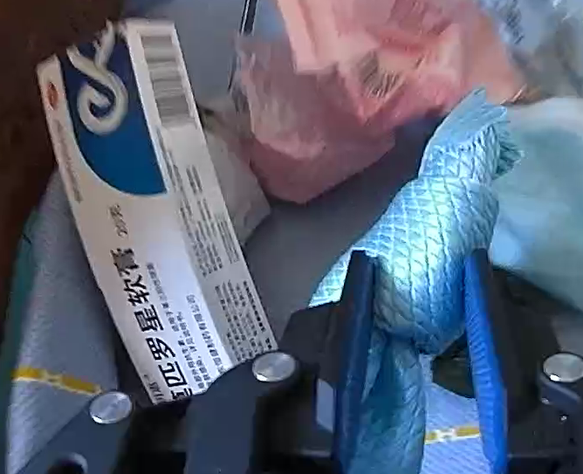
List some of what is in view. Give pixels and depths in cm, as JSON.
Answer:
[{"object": "medicine box", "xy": [150, 202], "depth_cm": 16.3}, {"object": "pink bag", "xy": [342, 62], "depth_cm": 17.4}, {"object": "blue glove", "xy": [429, 219], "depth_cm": 12.4}]

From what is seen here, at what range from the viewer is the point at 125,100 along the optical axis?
0.16 m

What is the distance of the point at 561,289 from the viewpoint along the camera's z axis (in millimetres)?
169

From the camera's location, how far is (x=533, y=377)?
2.96 inches

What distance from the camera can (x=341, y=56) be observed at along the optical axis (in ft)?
0.57

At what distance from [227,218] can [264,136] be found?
0.115 ft

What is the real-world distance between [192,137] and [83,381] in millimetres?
87

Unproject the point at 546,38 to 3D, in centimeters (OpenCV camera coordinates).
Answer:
(10.0, -7.7, 18.4)

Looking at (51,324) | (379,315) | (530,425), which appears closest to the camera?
(530,425)

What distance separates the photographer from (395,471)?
10.5 centimetres

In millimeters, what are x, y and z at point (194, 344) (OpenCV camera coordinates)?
(-32, 35, 168)

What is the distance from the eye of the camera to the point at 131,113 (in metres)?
0.16

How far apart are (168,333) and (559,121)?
0.15 m

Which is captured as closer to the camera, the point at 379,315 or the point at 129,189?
the point at 379,315

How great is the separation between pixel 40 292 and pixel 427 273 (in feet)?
0.40

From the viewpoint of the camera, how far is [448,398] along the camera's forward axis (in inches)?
7.03

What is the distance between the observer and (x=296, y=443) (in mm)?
73

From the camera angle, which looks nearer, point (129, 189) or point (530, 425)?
point (530, 425)
